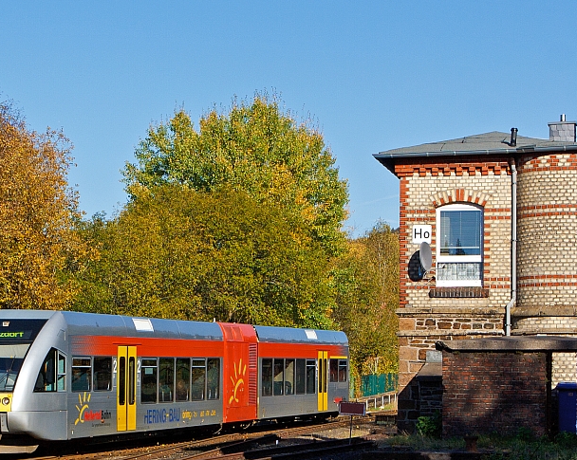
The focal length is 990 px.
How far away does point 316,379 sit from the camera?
31.0 meters

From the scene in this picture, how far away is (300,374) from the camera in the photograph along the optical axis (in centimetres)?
2991

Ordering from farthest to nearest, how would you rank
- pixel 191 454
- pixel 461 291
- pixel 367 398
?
pixel 367 398 → pixel 461 291 → pixel 191 454

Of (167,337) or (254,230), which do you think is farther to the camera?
(254,230)

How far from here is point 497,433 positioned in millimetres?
15258

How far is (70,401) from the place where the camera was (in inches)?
783

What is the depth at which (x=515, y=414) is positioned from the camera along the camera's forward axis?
50.1 ft

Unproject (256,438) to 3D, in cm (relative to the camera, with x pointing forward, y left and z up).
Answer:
(2497, 81, -529)

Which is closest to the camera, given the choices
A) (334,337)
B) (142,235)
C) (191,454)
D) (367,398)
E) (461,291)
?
(191,454)

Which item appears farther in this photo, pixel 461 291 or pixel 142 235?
pixel 142 235

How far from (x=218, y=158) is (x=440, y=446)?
35610 millimetres

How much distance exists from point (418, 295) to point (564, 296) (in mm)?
3659

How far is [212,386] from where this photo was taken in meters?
25.1

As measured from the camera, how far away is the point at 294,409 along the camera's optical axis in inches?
1155

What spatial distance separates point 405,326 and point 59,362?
30.9 ft

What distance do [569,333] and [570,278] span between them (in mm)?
1377

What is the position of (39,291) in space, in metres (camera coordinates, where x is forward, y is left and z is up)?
(26.51, 6.58, -1.64)

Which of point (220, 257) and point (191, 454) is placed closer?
point (191, 454)

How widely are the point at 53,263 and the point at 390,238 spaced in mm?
48967

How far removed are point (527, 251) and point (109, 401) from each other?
1097 centimetres

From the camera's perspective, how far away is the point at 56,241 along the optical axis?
92.6 feet

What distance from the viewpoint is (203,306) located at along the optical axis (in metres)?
41.0

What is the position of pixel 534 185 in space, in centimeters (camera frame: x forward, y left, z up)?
(2497, -623, 113)
